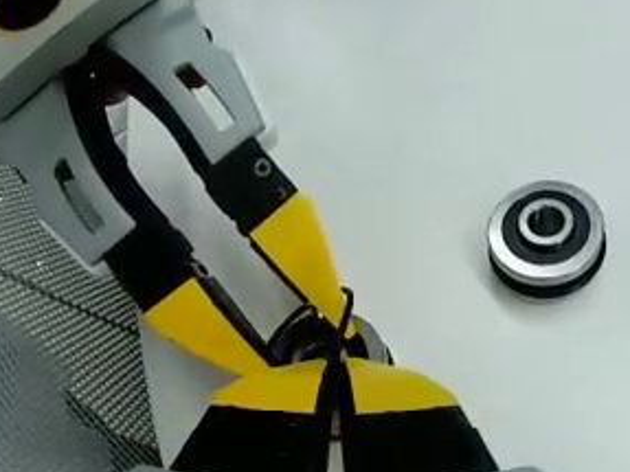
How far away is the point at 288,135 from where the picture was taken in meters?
0.261

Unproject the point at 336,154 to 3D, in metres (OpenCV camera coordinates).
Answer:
(0.011, -0.041, 0.235)

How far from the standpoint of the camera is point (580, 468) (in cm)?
10.9

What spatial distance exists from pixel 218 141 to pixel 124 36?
48mm

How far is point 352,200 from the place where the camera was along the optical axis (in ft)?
0.695

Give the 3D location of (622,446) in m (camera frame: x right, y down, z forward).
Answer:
(0.089, 0.069, 0.107)

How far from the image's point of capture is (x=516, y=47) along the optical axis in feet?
0.757

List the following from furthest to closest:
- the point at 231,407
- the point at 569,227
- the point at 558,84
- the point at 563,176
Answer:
1. the point at 558,84
2. the point at 563,176
3. the point at 569,227
4. the point at 231,407

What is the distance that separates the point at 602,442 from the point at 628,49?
7.85 inches

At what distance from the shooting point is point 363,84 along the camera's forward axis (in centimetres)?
26.4

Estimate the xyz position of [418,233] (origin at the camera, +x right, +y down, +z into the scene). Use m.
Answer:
(0.042, 0.000, 0.186)

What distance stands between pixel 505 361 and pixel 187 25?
0.151m

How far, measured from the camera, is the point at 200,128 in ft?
0.442

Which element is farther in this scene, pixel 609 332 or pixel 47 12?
pixel 609 332

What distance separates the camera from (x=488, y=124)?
206mm

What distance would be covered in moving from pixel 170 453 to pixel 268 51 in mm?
292

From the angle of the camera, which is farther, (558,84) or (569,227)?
(558,84)

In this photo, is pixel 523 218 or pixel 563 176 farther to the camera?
pixel 563 176

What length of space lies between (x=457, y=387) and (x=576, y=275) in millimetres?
52

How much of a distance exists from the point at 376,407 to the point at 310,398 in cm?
1.3

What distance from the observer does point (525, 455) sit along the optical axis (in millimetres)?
119

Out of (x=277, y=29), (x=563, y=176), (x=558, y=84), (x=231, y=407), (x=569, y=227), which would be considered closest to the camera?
(x=231, y=407)

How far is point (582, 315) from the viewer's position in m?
0.137
